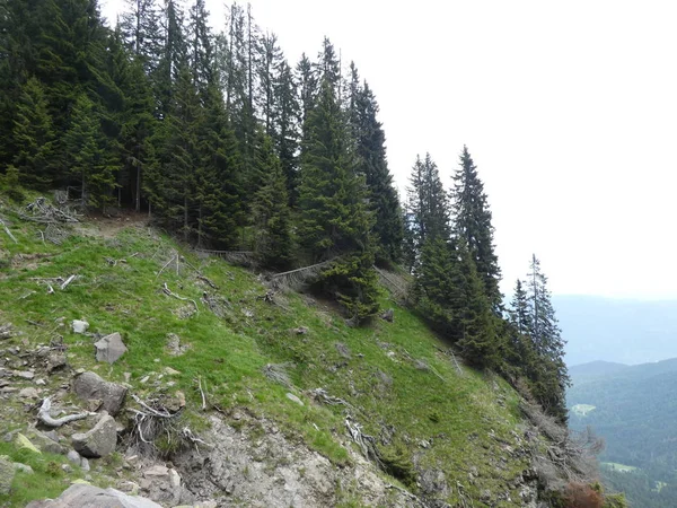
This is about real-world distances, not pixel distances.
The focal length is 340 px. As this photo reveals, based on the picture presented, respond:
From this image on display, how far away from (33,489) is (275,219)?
1727 cm

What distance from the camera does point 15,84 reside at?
63.3 feet

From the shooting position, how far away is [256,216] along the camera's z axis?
22.3 meters

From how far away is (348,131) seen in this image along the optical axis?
2583 centimetres

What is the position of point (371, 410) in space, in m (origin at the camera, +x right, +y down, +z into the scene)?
(1.60, 7.52, 16.42)

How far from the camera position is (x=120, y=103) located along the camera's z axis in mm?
21547

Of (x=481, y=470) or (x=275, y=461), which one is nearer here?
(x=275, y=461)

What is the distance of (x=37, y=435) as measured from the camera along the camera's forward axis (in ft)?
24.6

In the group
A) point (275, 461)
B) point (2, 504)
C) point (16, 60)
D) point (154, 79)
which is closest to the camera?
point (2, 504)

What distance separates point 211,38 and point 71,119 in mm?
26953

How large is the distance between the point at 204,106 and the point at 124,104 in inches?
196

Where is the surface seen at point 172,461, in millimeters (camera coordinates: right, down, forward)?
(-4486, 5581, 9203)

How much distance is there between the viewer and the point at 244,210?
24016mm

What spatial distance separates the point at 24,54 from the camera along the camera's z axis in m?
20.3

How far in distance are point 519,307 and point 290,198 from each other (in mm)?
27997

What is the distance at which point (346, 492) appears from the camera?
10.3 m

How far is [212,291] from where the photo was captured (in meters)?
17.7

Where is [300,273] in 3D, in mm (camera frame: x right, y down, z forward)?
(-2491, 1301, 22500)

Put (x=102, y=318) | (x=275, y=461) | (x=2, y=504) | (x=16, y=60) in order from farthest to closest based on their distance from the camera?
1. (x=16, y=60)
2. (x=102, y=318)
3. (x=275, y=461)
4. (x=2, y=504)

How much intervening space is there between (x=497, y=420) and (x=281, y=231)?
55.8 feet

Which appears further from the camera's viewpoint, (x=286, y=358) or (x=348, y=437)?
(x=286, y=358)

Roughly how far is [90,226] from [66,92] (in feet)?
30.5
